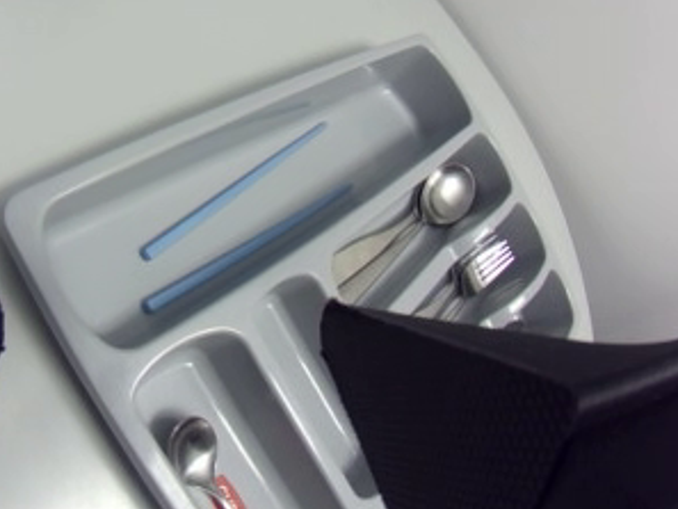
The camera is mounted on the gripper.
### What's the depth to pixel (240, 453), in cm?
24.8 centimetres, roughly.

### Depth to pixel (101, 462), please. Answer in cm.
20.6 centimetres, roughly.

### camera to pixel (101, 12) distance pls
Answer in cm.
I'd say 27.3 centimetres.

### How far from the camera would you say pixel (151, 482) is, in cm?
Pixel (151, 482) sits about 19.2 centimetres away.

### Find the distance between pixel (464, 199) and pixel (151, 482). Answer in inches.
Roughly 12.5 inches in a straight line.

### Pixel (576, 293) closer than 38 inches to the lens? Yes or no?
yes

